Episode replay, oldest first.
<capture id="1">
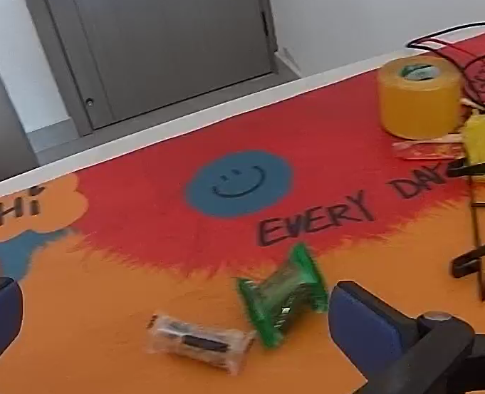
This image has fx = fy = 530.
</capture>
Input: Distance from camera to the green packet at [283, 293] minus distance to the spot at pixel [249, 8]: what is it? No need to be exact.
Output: -166 cm
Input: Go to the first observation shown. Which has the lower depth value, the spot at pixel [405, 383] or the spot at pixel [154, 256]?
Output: the spot at pixel [405, 383]
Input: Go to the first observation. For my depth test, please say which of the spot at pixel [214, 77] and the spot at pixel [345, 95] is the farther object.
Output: the spot at pixel [214, 77]
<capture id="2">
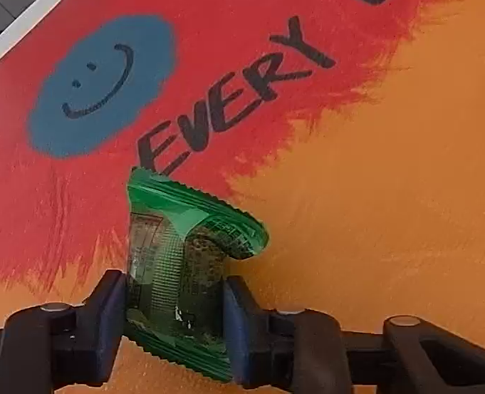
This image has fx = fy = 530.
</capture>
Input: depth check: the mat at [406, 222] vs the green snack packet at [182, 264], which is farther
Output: the mat
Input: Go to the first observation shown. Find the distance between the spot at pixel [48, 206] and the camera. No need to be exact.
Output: 49 cm
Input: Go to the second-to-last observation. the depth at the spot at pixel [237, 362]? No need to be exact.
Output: 31 cm
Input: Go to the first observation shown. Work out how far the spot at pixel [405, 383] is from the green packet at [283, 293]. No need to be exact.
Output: 25 cm
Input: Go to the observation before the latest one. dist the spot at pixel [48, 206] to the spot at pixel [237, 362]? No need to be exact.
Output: 27 cm
